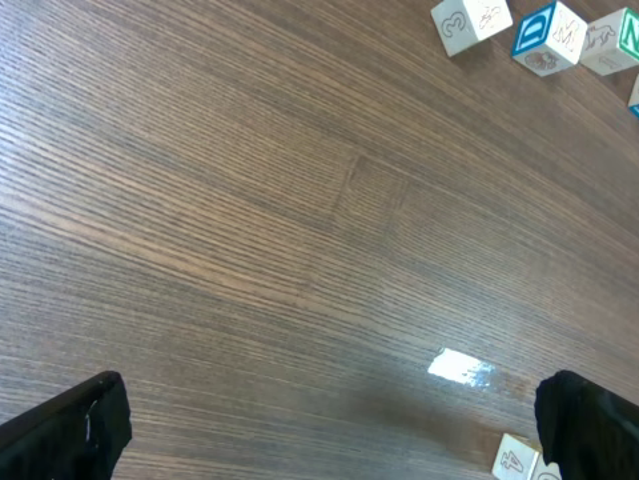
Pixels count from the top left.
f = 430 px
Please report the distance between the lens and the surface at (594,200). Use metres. 0.322 m.
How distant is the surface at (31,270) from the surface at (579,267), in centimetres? 34.9 cm.
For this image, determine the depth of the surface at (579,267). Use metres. 0.319 m.
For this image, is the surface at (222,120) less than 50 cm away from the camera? Yes.
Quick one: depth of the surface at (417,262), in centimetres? 26.6 cm.
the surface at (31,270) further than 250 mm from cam No.
